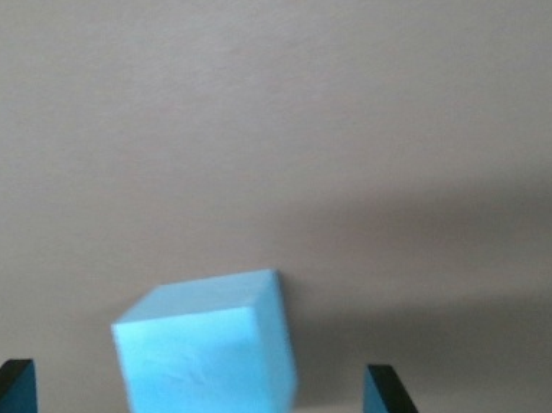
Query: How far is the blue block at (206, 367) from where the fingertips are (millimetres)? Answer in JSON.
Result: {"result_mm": 70}
